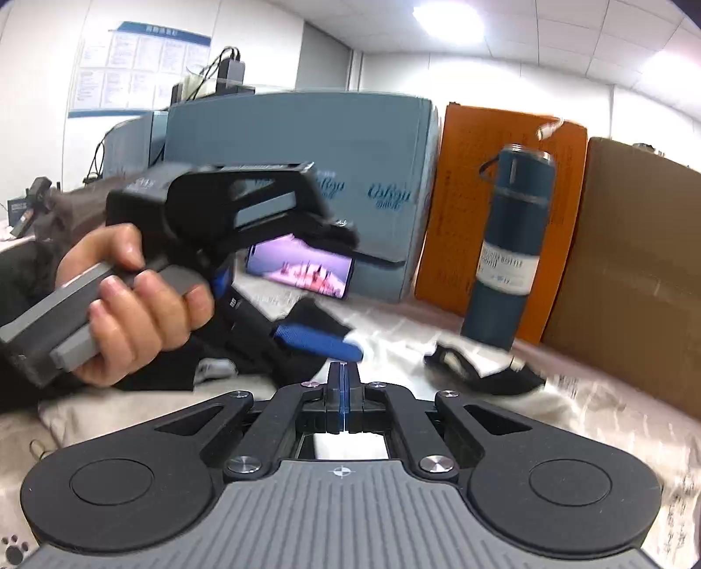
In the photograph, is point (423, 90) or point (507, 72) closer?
point (507, 72)

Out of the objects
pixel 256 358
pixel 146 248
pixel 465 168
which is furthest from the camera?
pixel 465 168

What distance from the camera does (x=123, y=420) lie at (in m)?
0.158

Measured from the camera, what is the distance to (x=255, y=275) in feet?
1.514

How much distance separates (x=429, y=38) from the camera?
2788 millimetres

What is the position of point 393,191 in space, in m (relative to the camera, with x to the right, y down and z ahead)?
(0.067, -0.126, 0.394)

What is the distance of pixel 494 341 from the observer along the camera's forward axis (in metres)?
0.336

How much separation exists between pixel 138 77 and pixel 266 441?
9.242ft

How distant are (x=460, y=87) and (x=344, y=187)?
3873 millimetres

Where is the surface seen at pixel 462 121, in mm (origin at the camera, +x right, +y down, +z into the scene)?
(161, -225, 369)

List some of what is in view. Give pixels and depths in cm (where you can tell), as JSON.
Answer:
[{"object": "vacuum bottle", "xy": [508, 258], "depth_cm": 30.2}, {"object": "orange box", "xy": [491, 197]}, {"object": "cardboard box", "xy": [631, 263]}]

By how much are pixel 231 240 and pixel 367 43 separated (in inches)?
174.90

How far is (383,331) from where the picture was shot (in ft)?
1.197

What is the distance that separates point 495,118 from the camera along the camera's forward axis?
0.336 m

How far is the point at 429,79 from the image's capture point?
10.925ft

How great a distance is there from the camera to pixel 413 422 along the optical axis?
7.3 centimetres

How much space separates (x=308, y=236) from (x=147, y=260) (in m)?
0.098

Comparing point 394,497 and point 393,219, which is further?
point 393,219
